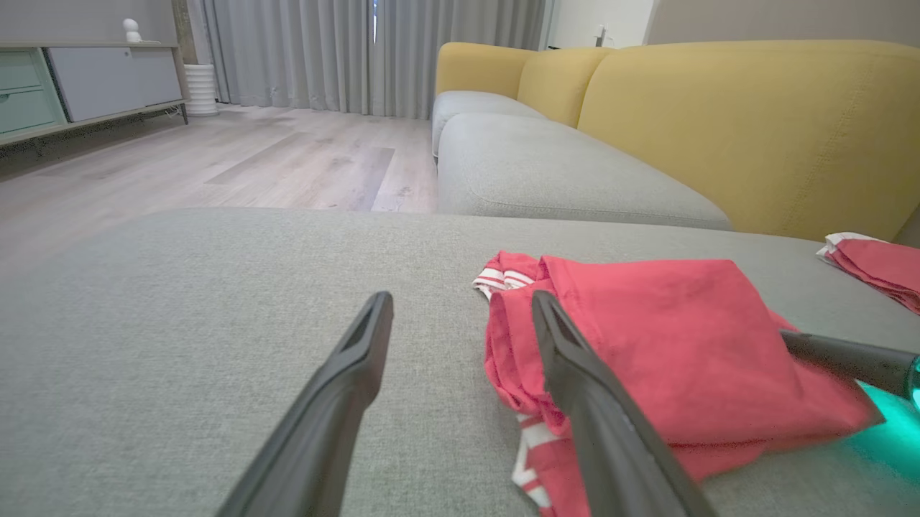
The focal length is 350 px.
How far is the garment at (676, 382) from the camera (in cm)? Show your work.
Actual size: about 11.6 cm
Endpoints: (639, 262), (705, 476)
Size in the image = sqrt((705 - 639)^2 + (476 - 262)^2) = 224 px
Distance from the camera = focal length * actual size / size in the image = 350 * 11.6 / 224 = 18.1 cm
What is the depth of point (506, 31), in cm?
306.7
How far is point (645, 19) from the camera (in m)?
1.556
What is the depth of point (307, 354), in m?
0.207
